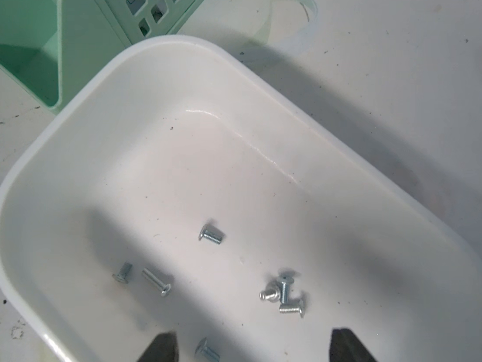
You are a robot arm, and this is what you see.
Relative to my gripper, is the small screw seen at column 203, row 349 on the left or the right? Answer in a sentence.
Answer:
To center on the small screw seen at column 203, row 349, the arm must translate left.
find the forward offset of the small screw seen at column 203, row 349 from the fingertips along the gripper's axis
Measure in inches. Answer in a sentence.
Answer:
The gripper's remaining advance to be level with the small screw seen at column 203, row 349 is 2.6 inches.
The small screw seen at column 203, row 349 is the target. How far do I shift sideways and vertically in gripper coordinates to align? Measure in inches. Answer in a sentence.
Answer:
To line the gripper up with the small screw seen at column 203, row 349 in its own frame, it should move 1.1 inches to the left and 3.9 inches down.
